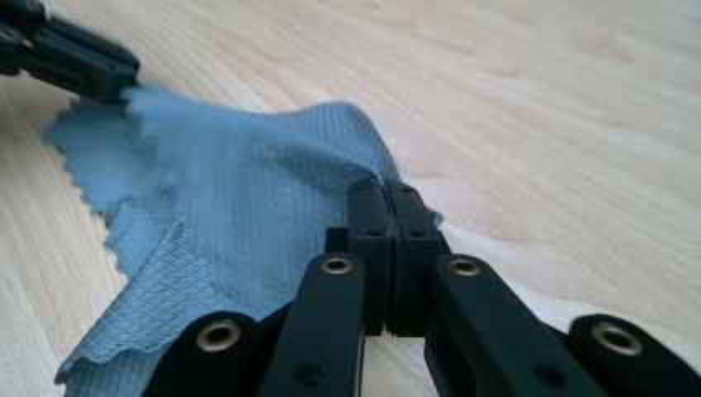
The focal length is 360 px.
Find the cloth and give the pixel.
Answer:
(250, 189)

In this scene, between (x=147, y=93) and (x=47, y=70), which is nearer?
(x=47, y=70)

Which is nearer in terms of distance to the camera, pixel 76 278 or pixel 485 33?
pixel 76 278

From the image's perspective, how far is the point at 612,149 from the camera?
0.188m

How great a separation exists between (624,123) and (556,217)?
0.273 ft

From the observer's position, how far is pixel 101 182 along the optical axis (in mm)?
184

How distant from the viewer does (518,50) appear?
0.237m

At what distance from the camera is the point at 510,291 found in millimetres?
66

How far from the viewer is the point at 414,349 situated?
5.35 inches

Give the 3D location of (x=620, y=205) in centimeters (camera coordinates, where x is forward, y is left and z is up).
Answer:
(16.8, -12.9, -0.3)

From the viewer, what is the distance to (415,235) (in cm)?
8.3

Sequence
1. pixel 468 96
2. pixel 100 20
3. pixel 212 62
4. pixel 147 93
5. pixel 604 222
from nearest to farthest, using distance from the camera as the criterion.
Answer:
1. pixel 604 222
2. pixel 147 93
3. pixel 468 96
4. pixel 212 62
5. pixel 100 20

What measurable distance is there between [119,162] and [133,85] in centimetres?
4.2

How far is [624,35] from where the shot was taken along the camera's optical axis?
244 mm

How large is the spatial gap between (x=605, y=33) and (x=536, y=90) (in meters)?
0.085

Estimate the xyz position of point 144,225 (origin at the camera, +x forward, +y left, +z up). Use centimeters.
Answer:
(16.9, 9.7, -1.2)

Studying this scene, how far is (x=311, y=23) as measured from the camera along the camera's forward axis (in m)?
0.261

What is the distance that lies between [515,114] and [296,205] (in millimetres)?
138
